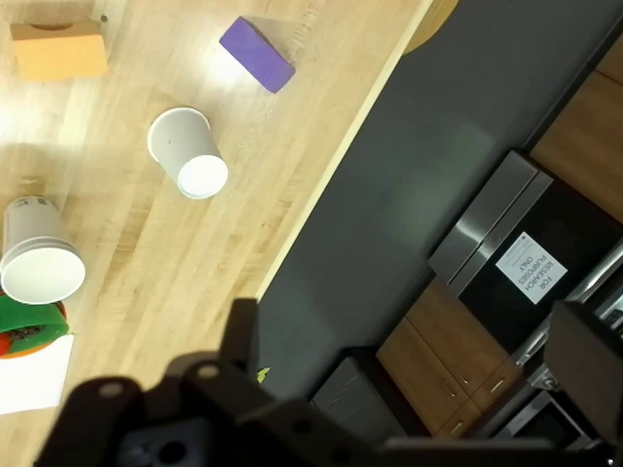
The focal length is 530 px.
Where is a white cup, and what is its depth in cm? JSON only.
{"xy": [184, 149], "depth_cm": 57.6}
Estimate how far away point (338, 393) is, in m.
3.003
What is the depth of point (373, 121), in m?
2.051
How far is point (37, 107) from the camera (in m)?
0.544
